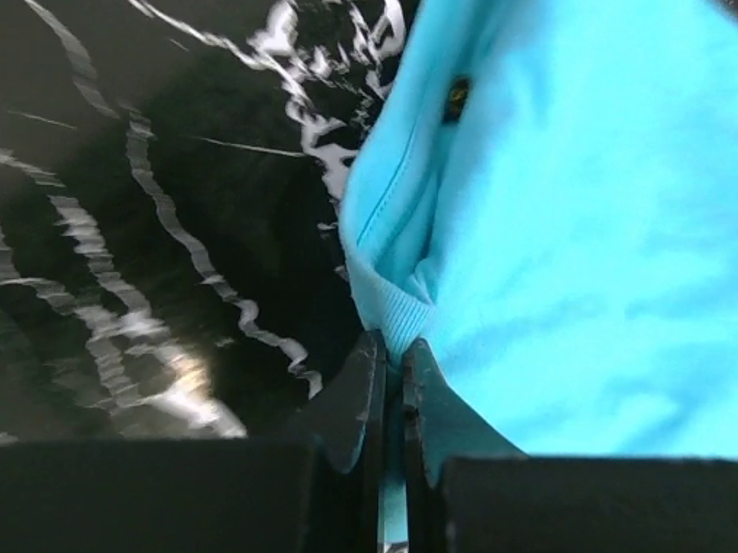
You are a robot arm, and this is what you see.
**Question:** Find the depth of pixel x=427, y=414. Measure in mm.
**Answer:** about 91 mm

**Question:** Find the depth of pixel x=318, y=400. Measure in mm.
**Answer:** about 97 mm

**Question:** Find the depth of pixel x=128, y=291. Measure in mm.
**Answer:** about 194 mm

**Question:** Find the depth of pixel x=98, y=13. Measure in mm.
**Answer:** about 181 mm

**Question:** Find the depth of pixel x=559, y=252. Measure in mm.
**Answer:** about 180 mm

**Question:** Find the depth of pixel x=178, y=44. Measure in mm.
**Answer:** about 186 mm

